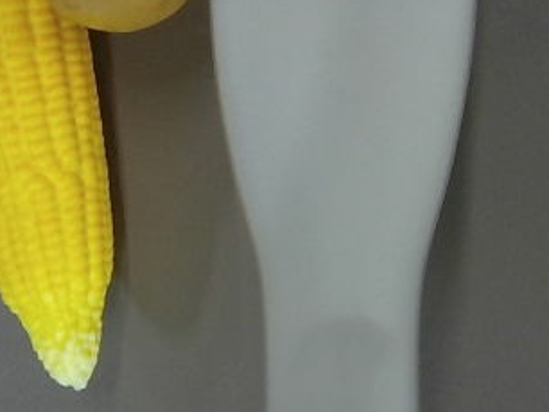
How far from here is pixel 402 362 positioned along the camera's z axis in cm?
15.3

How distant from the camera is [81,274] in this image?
256 millimetres

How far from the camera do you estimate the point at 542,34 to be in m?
0.205

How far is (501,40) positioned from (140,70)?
0.112 metres

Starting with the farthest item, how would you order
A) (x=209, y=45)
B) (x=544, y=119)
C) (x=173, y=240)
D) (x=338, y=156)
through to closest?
(x=173, y=240), (x=209, y=45), (x=544, y=119), (x=338, y=156)

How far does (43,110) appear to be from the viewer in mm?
239

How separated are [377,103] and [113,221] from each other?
156mm

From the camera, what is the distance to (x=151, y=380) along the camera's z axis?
28.8 cm

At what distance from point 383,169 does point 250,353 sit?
0.445 ft

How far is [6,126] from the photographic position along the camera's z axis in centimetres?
23.7

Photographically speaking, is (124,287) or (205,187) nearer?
(205,187)

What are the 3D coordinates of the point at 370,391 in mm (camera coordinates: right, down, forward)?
(17, 33, 149)

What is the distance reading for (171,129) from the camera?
0.855 ft

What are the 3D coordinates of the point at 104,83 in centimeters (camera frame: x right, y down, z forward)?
(-5.5, -4.0, 26.8)

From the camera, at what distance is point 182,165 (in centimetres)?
26.2

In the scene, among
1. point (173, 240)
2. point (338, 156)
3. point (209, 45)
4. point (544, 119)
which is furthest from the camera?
point (173, 240)

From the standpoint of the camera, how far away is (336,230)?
0.479 feet

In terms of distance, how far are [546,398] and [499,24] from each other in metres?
0.101

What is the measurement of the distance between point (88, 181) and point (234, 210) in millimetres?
45

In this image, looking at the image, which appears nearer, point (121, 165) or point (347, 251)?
point (347, 251)

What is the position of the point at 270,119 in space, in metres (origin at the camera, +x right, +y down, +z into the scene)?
(-0.001, -0.015, 0.144)

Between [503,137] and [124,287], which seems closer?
[503,137]

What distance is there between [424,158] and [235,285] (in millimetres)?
125
